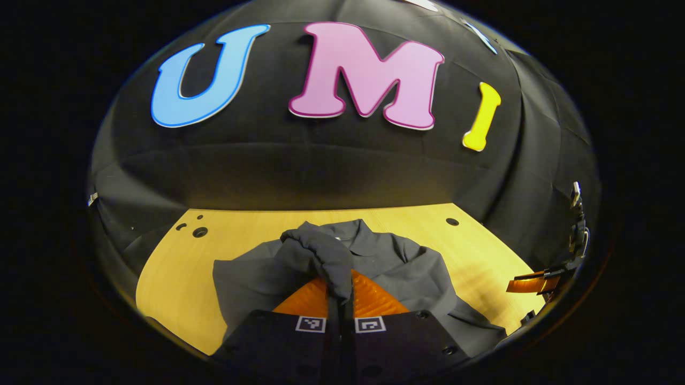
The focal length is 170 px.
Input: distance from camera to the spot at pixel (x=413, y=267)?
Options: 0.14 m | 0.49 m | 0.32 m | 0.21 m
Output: 0.32 m
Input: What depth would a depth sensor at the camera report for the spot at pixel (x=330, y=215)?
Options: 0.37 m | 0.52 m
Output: 0.52 m
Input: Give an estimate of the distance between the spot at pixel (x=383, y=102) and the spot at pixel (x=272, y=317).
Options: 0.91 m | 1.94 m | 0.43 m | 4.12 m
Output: 0.43 m
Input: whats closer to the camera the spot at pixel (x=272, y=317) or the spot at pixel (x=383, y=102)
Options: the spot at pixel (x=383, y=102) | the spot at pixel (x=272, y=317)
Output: the spot at pixel (x=272, y=317)
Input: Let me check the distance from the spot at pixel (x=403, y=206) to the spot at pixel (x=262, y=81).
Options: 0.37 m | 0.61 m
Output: 0.61 m
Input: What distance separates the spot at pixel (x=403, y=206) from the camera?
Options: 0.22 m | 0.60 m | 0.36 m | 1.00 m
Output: 0.60 m
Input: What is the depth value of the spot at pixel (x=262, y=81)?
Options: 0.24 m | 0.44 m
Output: 0.24 m
